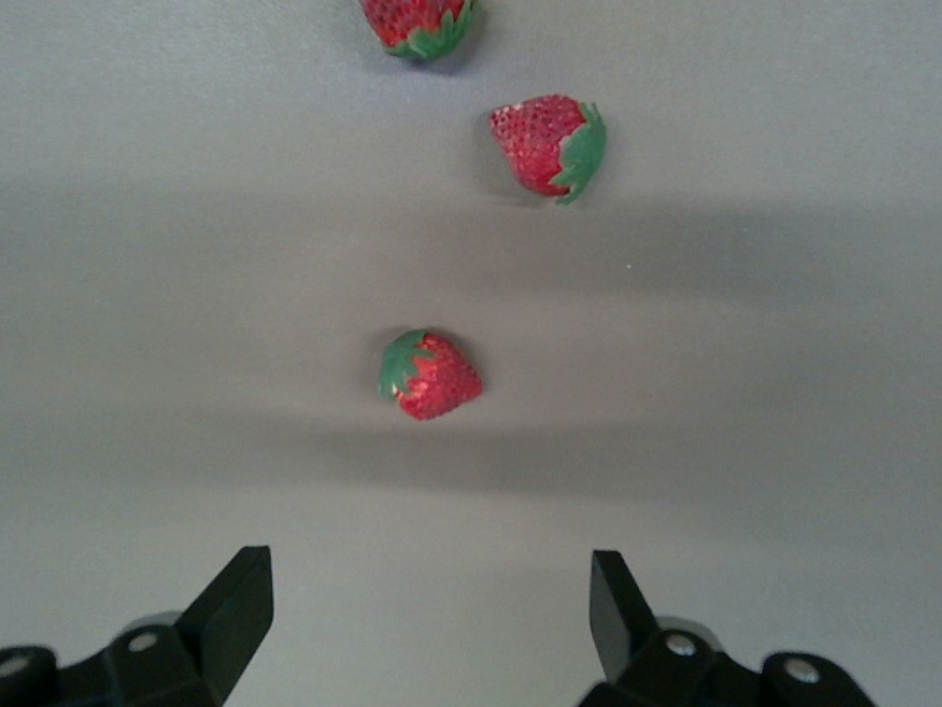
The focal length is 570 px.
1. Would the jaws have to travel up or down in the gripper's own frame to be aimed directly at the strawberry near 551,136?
up
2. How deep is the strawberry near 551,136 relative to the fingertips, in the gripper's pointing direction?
0.021 m
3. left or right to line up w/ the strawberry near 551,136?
right
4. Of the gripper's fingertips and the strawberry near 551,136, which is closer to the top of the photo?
the strawberry near 551,136
